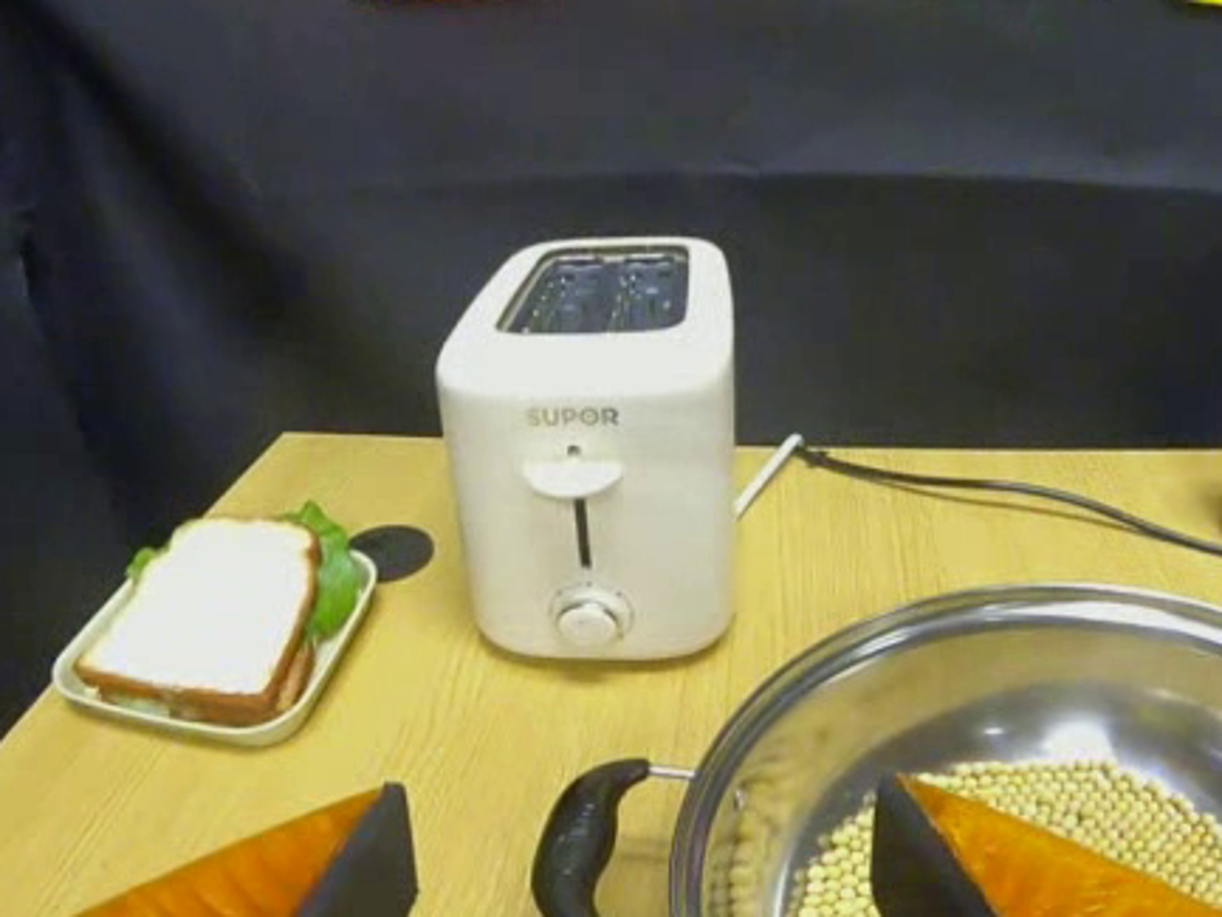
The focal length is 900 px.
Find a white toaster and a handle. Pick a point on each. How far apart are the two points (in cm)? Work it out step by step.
White toaster: pixel (588, 348), depth ≈ 34.6 cm
Handle: pixel (574, 850), depth ≈ 22.1 cm
Gap across the image ≈ 16.6 cm
Depth gap = 34.6 − 22.1 = 12.5 cm
Total distance = √(gap across the image² + depth gap²) = √(16.6² + 12.5²) = 20.8 cm
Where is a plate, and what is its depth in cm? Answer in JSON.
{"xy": [275, 729], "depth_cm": 32.4}
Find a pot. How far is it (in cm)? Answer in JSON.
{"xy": [1014, 672], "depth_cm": 31.4}
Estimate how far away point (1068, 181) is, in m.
0.59
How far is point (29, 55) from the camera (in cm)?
50.4
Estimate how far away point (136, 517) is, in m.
0.67
